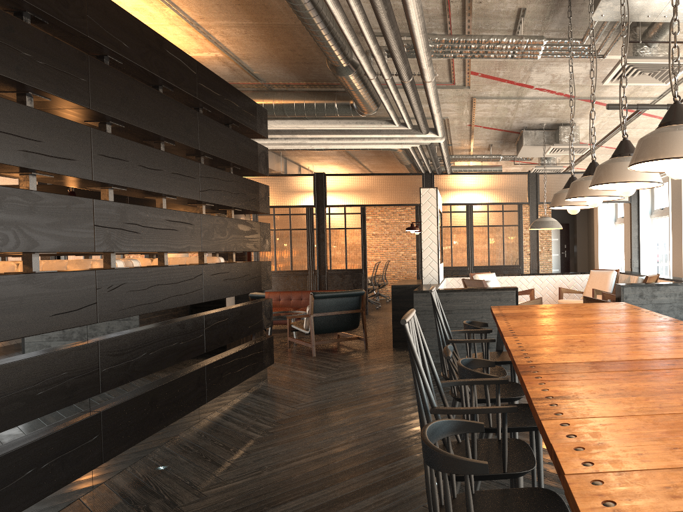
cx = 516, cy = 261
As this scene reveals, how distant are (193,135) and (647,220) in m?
9.04

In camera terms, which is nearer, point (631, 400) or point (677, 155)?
point (631, 400)

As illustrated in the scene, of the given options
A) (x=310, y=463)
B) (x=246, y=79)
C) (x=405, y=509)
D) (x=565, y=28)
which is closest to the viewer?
(x=405, y=509)

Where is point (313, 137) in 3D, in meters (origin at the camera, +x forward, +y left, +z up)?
(7.12, 2.62, 1.59)

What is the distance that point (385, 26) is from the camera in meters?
3.53

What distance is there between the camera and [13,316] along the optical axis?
8.06 ft

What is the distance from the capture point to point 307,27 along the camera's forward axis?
3749 millimetres

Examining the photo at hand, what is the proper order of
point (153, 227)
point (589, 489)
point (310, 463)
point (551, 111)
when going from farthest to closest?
point (551, 111)
point (153, 227)
point (310, 463)
point (589, 489)

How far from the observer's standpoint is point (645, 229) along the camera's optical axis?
1156cm

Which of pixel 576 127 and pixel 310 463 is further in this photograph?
pixel 576 127

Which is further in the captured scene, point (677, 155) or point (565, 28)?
point (565, 28)

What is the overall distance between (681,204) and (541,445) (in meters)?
6.92

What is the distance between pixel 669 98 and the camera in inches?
271

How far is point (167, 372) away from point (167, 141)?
160 centimetres

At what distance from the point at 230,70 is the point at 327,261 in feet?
20.1

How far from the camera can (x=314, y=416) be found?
14.1 feet

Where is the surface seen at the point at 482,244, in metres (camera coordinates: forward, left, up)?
(11.53, 0.73, 0.36)

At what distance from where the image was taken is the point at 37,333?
2.59m

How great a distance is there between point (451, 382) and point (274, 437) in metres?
2.19

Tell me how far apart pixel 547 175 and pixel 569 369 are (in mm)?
8658

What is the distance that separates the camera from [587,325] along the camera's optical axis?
340 cm

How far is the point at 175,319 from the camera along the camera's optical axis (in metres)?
3.91

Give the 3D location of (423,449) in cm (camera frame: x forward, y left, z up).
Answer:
(156, 26, -53)
